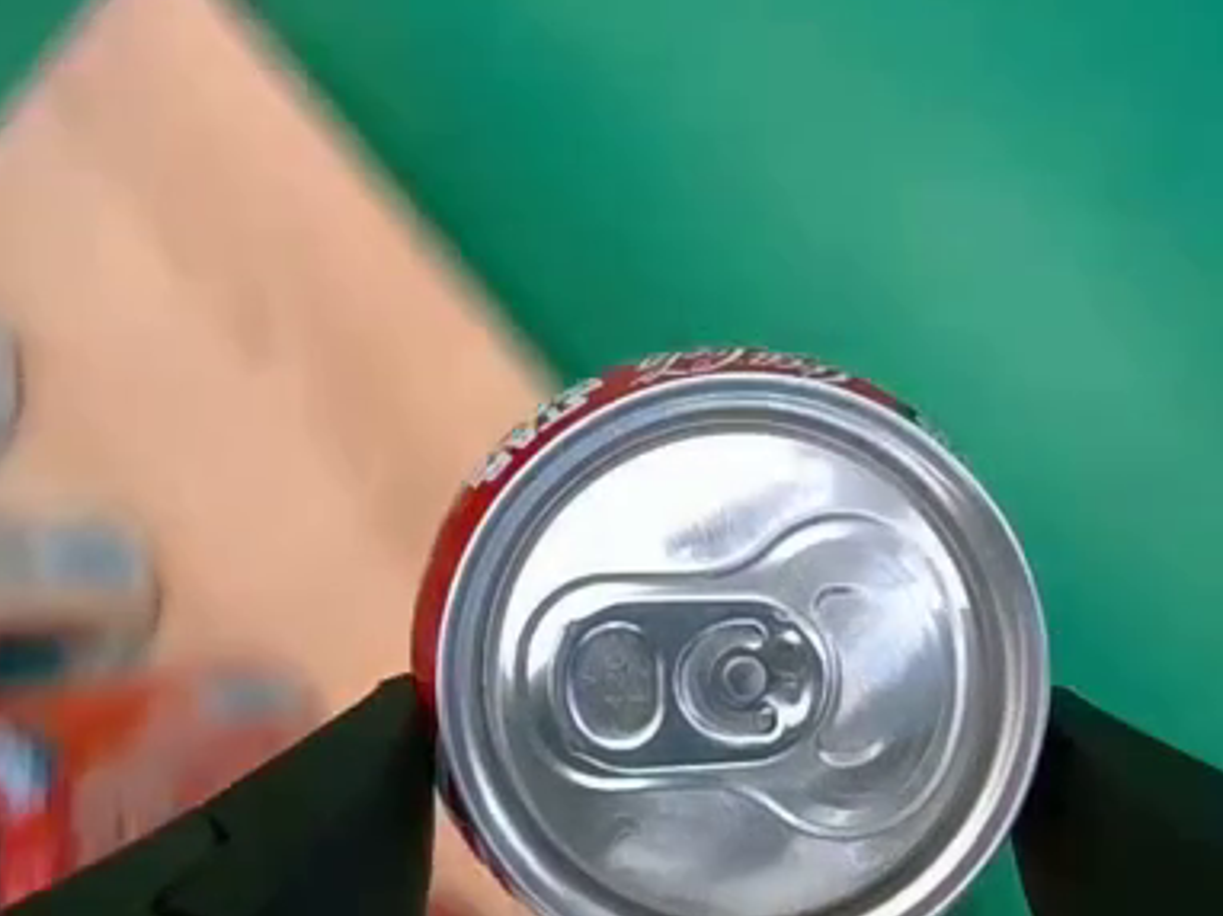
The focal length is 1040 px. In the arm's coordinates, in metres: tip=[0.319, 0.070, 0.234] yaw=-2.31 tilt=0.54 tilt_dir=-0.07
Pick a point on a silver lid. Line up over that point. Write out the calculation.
Silver lid: pixel (734, 680)
Where the gripper would land: (719, 727)
Offset right in the picture ≈ 0.005 m
Offset up in the picture ≈ 0.006 m
Picture right, in the arm's axes = (cos(yaw), sin(yaw)) = (cos(-2.31), sin(-2.31)) = (-0.674, -0.739)
Picture up, in the arm's axes = (-sin(yaw), cos(yaw)) = (0.739, -0.674)
Move = offset right × picture right + offset up × picture up = 0.005 × (-0.674, -0.739) + 0.006 × (0.739, -0.674) = (0.001, -0.008) m
Goal = tip + move = (0.319, 0.070) + (0.001, -0.008) = (0.320, 0.062) m
Length of the move = √(0.001² + (-0.008)²) = 0.008 m
Lined up to begin with (within 0.02 m)? 0.008 < 0.02, so yes
